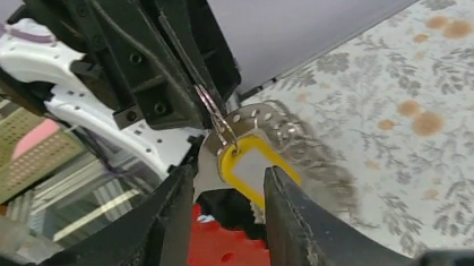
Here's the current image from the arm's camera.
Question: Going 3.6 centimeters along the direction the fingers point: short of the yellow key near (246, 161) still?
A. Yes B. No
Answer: B

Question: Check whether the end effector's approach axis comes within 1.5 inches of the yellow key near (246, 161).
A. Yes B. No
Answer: A

